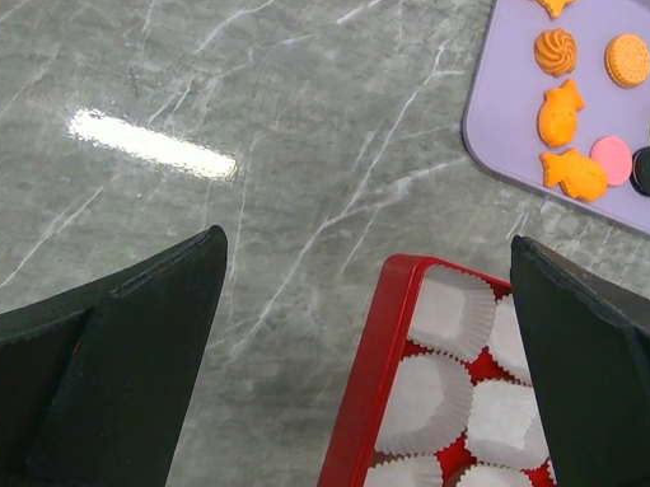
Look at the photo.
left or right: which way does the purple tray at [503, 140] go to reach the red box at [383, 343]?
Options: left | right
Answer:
left
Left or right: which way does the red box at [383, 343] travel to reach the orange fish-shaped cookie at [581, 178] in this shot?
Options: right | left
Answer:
right
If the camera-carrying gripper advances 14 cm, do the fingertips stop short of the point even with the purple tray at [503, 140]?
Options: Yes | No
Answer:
Yes
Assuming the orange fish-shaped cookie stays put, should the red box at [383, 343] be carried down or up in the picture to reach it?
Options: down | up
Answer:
up
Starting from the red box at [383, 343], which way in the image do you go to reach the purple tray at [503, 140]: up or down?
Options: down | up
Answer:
up
